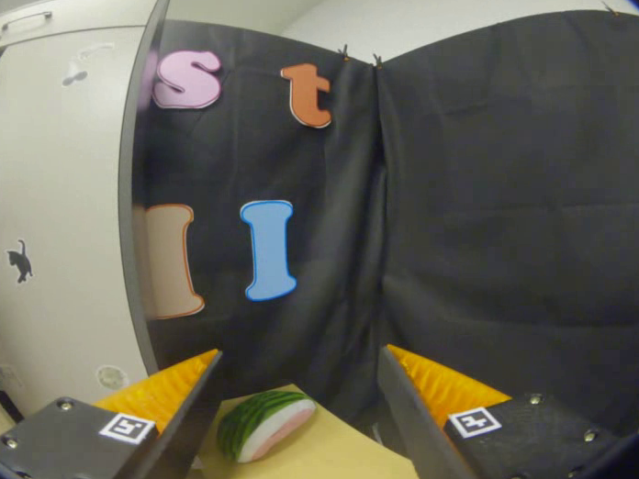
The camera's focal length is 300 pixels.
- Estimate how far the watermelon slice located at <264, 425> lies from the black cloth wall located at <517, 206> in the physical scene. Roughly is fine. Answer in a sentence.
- The distance separating the black cloth wall located at <517, 206> and the watermelon slice located at <264, 425> is roughly 0.84 m.
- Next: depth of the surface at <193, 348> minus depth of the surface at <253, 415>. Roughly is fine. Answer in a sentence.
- The surface at <193, 348> sits deeper in the scene than the surface at <253, 415>, by 0.17 m.
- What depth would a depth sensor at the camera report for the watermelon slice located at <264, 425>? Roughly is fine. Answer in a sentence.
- The z-distance from the camera to the watermelon slice located at <264, 425> is 0.50 m.
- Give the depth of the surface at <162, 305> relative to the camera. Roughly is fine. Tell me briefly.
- The surface at <162, 305> sits 0.63 m from the camera.
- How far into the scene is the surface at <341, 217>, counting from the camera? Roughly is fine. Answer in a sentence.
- The camera is separated from the surface at <341, 217> by 0.90 m.
